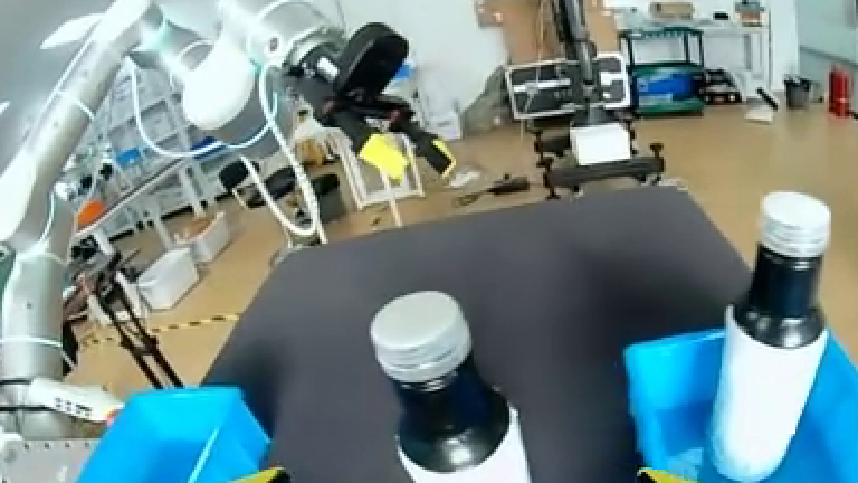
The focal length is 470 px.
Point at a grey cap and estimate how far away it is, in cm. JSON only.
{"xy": [416, 332], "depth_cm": 19.1}
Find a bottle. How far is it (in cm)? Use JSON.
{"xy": [461, 443], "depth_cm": 21.5}
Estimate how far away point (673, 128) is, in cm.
313.8
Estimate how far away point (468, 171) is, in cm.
311.9
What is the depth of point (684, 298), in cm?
47.4
